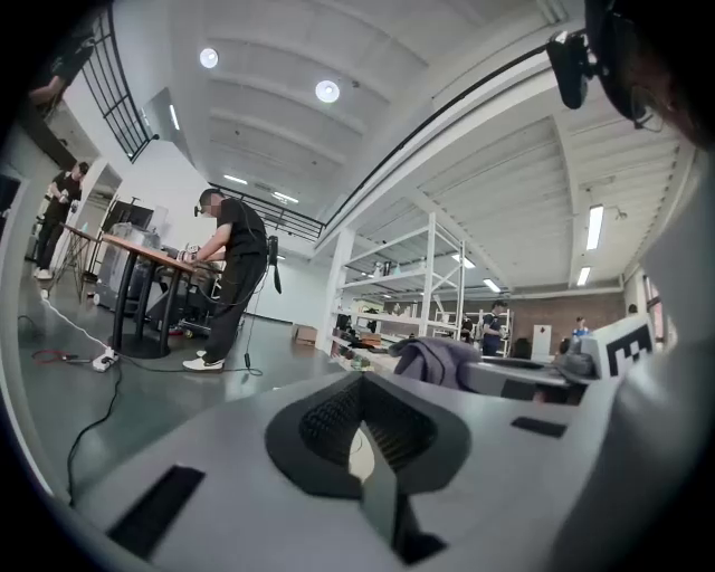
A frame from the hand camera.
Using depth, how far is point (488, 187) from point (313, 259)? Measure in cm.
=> Somewhere around 502.3 cm.
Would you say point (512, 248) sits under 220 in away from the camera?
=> Yes.
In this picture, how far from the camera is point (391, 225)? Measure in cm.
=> Approximately 319.2 cm.
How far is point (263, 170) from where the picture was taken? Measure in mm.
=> I'd estimate 5377 mm.
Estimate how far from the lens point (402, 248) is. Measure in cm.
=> 190.5 cm, roughly.
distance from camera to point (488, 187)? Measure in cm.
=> It's about 175.3 cm away.
